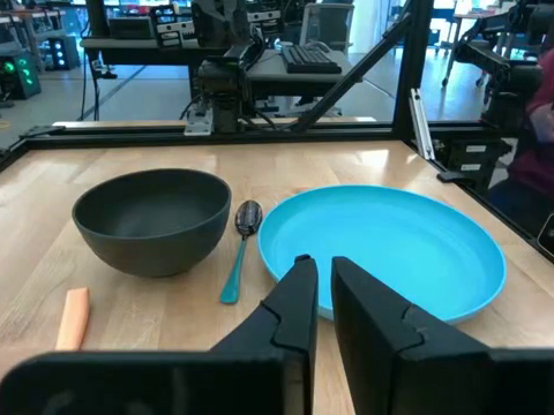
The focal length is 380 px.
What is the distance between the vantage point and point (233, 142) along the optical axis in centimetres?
73.6

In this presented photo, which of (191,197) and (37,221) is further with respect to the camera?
(37,221)

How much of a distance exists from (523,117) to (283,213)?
0.654 metres

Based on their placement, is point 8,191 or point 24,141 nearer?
point 8,191

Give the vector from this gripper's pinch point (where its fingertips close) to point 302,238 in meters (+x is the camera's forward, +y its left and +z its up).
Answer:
(0.324, -0.016, -0.015)

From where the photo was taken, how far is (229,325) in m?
0.326

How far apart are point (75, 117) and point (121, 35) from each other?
124.44 inches

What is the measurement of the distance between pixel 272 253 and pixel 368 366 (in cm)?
32.3

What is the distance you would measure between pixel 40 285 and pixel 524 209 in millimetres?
678

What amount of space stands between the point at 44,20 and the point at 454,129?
18.569 ft

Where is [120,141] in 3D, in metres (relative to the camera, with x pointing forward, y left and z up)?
(0.717, 0.295, 0.125)

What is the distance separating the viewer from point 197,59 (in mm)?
1048

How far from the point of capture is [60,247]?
431 mm

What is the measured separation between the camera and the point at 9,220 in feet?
1.579

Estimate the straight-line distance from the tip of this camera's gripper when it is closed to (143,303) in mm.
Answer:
287

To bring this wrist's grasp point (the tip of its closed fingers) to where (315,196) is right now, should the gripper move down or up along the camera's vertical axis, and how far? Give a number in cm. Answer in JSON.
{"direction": "up", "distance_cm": 3.4}

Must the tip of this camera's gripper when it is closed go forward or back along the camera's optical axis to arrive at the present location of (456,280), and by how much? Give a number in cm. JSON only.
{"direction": "forward", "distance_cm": 25.5}

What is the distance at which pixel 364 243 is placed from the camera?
0.426 meters

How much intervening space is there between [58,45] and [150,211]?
573.7cm

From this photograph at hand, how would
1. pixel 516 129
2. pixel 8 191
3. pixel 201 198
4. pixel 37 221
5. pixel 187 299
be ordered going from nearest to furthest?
1. pixel 187 299
2. pixel 201 198
3. pixel 37 221
4. pixel 8 191
5. pixel 516 129

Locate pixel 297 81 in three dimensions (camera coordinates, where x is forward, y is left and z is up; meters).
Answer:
(1.040, -0.057, 0.351)

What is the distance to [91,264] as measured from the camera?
40.2cm

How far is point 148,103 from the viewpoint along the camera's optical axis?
3384 millimetres

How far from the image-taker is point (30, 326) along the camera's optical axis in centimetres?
32.5

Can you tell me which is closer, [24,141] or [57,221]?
[57,221]

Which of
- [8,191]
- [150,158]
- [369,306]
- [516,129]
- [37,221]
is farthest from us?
[516,129]

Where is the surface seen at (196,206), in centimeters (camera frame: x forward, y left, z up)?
(42.7, 9.0, 0.1)
